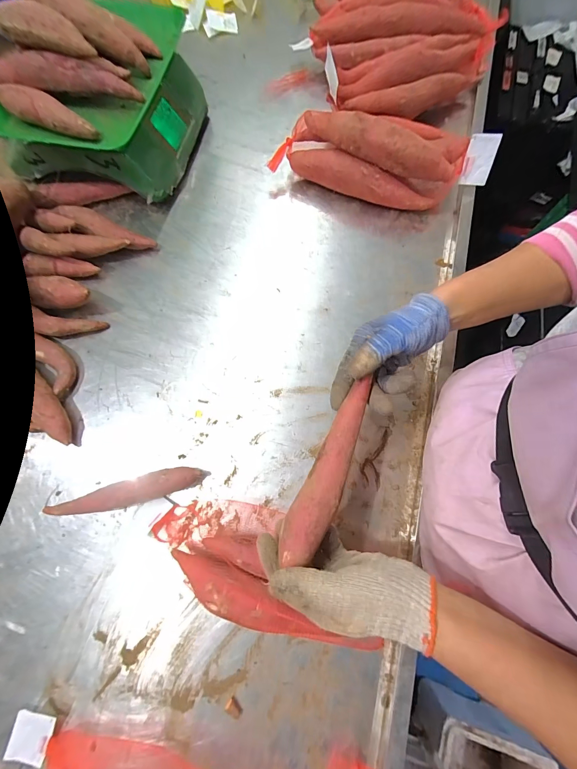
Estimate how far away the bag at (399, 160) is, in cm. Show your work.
Edge pixels: (278, 147), (486, 182)
True size ≈ 33.0 cm
Size in the image = sqrt((486 - 278)^2 + (182 - 147)^2) = 211 px
Focal length ≈ 320 px
Distance = focal length * true size / size in the image = 320 * 33.0 / 211 = 50.0 cm
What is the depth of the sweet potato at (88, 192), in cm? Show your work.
Edge pixels: (32, 191), (129, 189)
True size ≈ 15.1 cm
Size in the image = sqrt((129 - 32)^2 + (191 - 189)^2) = 97 px
Distance = focal length * true size / size in the image = 320 * 15.1 / 97 = 49.8 cm
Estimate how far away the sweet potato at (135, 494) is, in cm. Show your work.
Edge pixels: (54, 515), (206, 471)
True size ≈ 19.4 cm
Size in the image = sqrt((206 - 54)^2 + (515 - 471)^2) = 158 px
Distance = focal length * true size / size in the image = 320 * 19.4 / 158 = 39.3 cm
